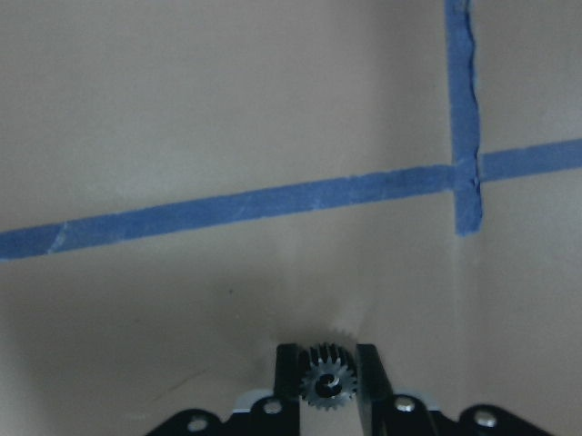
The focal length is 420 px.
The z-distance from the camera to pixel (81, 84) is 5.2 inches.
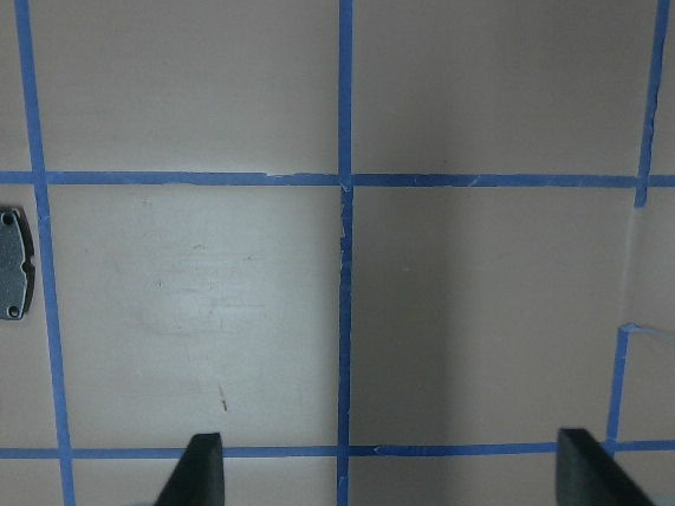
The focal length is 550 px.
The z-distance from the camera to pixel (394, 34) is 16.3 inches.
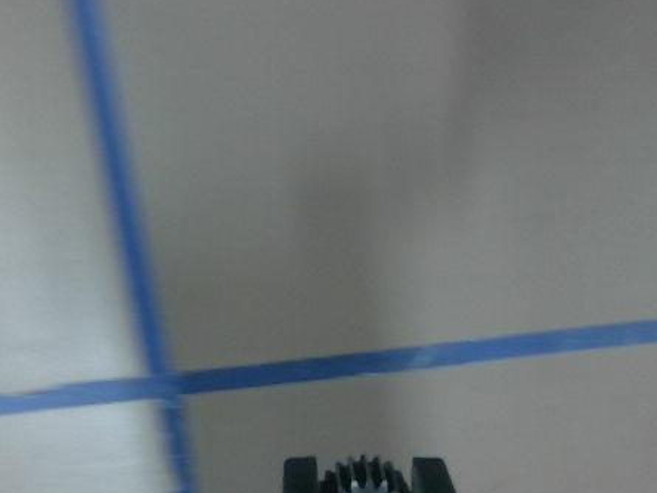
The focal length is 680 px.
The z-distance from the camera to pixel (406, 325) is 11.6 inches.
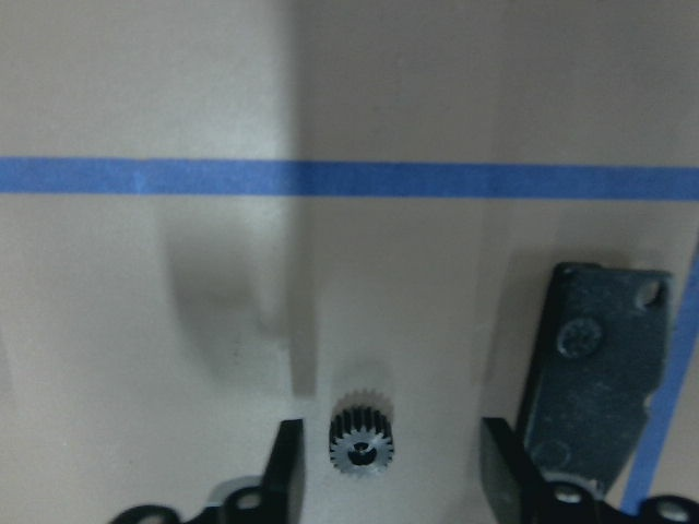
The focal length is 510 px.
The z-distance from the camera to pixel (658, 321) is 6.7 inches.
